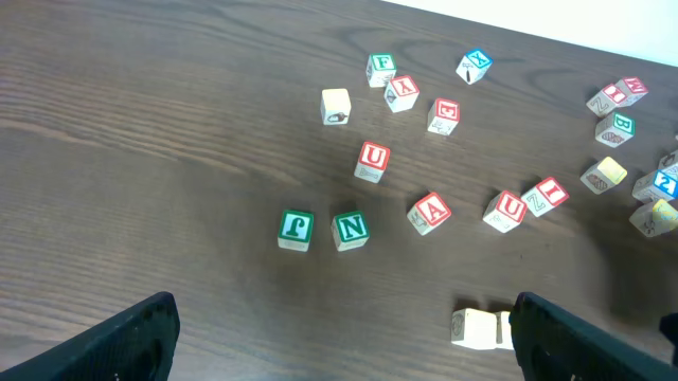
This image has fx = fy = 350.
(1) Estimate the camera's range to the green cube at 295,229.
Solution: 13.0 inches
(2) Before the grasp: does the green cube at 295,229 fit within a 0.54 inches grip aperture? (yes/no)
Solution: no
